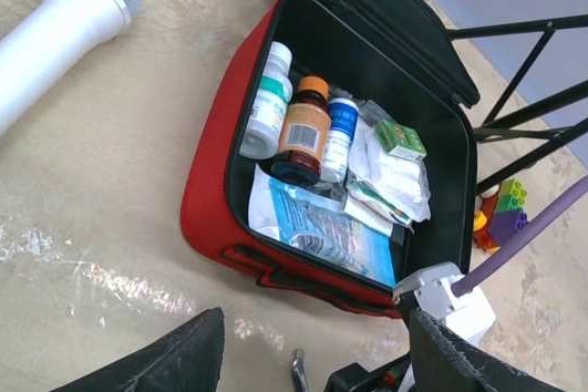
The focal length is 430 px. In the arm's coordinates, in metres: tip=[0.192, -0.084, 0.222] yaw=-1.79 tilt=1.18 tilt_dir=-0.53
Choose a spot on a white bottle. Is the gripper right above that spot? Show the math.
White bottle: at (259, 145)
Spot straight below the gripper: (150, 336)
Offset right in the image: about 0.062 m
Offset up in the image: about 0.155 m
Image right, in the arm's axes = (cos(yaw), sin(yaw)) = (cos(-1.79), sin(-1.79)) = (-0.217, -0.976)
Image up, in the arm's axes = (-sin(yaw), cos(yaw)) = (0.976, -0.217)
Move = offset right * image right + offset up * image up = 0.062 * (-0.217, -0.976) + 0.155 * (0.976, -0.217) = (0.138, -0.094) m
Goal = tip + move = (0.192, -0.084) + (0.138, -0.094) = (0.330, -0.178) m
Length of the move = sqrt(0.138^2 + (-0.094)^2) = 0.167 m
Lined up (within 0.02 m)? 0.167 >= 0.02, so no
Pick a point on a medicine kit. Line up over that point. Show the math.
Medicine kit: at (368, 40)
Spot straight below the gripper: (150, 336)
Offset right in the image: about 0.141 m
Offset up in the image: about 0.265 m
Image right, in the arm's axes = (cos(yaw), sin(yaw)) = (cos(-1.79), sin(-1.79)) = (-0.217, -0.976)
Image up, in the arm's axes = (-sin(yaw), cos(yaw)) = (0.976, -0.217)
Move = offset right * image right + offset up * image up = 0.141 * (-0.217, -0.976) + 0.265 * (0.976, -0.217) = (0.228, -0.195) m
Goal = tip + move = (0.192, -0.084) + (0.228, -0.195) = (0.420, -0.279) m
Length of the move = sqrt(0.228^2 + (-0.195)^2) = 0.300 m
Lined up before the move (within 0.02 m)? 0.300 >= 0.02, so no
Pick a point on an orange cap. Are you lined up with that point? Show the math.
Orange cap: at (311, 82)
Spot straight below the gripper: (150, 336)
Offset right in the image: about 0.108 m
Offset up in the image: about 0.230 m
Image right, in the arm's axes = (cos(yaw), sin(yaw)) = (cos(-1.79), sin(-1.79)) = (-0.217, -0.976)
Image up, in the arm's axes = (-sin(yaw), cos(yaw)) = (0.976, -0.217)
Move = offset right * image right + offset up * image up = 0.108 * (-0.217, -0.976) + 0.230 * (0.976, -0.217) = (0.201, -0.155) m
Goal = tip + move = (0.192, -0.084) + (0.201, -0.155) = (0.393, -0.239) m
Length of the move = sqrt(0.201^2 + (-0.155)^2) = 0.254 m
Lined up (within 0.02 m)? 0.254 >= 0.02, so no
